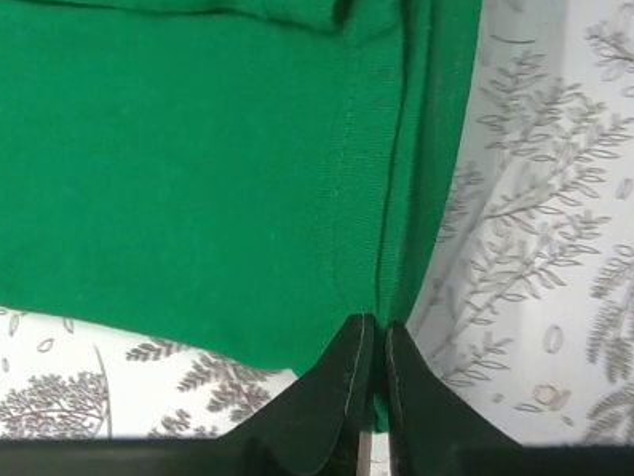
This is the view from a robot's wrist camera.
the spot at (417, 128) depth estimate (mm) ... 169
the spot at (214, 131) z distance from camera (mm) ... 197
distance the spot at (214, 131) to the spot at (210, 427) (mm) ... 95
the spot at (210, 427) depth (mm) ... 207
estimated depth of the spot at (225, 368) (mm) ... 205
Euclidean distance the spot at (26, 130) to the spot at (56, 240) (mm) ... 37
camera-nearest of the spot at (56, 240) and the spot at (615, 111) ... spot at (615, 111)
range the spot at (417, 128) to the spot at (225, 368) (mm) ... 98
